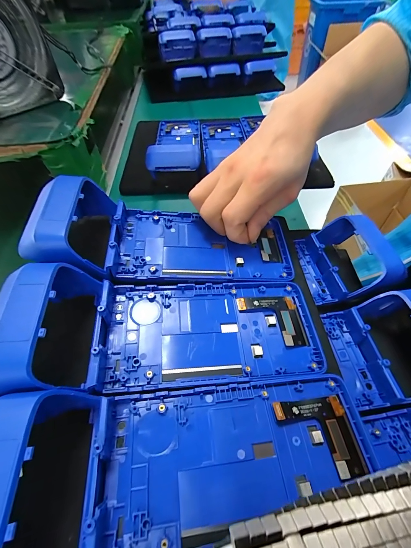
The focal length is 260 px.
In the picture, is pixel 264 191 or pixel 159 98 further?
pixel 159 98

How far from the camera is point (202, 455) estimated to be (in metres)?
0.15

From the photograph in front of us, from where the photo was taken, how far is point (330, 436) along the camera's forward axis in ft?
0.54

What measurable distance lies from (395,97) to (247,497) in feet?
1.35

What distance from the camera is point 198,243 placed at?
24.9 cm

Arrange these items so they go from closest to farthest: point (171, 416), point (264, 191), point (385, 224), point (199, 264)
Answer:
point (171, 416)
point (264, 191)
point (199, 264)
point (385, 224)

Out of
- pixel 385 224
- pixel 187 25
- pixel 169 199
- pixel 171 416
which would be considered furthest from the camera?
pixel 385 224

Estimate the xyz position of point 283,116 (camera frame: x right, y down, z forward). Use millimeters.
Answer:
(72, -145, 235)

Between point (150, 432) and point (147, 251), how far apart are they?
0.14m

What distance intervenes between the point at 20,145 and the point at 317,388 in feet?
1.32

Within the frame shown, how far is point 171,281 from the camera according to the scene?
8.56 inches

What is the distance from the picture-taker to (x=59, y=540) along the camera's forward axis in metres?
0.13

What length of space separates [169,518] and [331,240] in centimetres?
28.9

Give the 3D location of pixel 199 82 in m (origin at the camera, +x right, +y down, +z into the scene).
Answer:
(-0.014, -0.465, 0.621)

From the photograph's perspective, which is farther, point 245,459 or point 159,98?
point 159,98

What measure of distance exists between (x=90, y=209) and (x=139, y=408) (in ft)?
0.61

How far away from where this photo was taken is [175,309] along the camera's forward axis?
0.21 m

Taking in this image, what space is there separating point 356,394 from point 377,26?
367 mm

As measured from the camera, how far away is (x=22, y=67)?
1.095ft

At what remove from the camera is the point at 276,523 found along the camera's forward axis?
0.10 m

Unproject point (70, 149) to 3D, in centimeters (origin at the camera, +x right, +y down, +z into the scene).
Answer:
(-16.8, -15.5, 31.6)

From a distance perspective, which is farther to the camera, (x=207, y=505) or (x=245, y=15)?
(x=245, y=15)

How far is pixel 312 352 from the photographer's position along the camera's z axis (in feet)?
0.65
